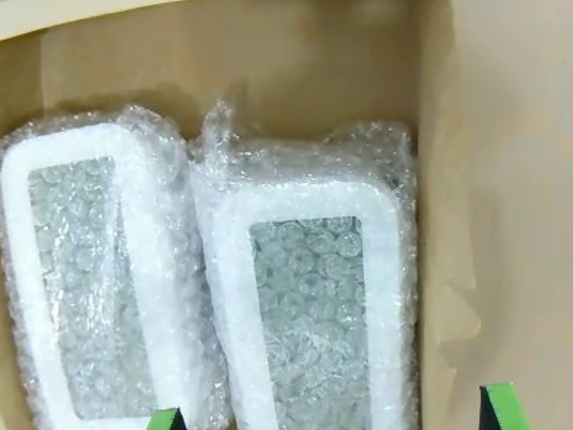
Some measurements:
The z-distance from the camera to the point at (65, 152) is 19.5 cm.
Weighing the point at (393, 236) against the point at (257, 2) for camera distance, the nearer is the point at (393, 236).
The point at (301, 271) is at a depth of 19.4 cm.
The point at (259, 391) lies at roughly 21.0 cm from the camera.
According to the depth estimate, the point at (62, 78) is 24.0 cm from the camera.
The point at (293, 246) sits 19.2 cm from the camera.
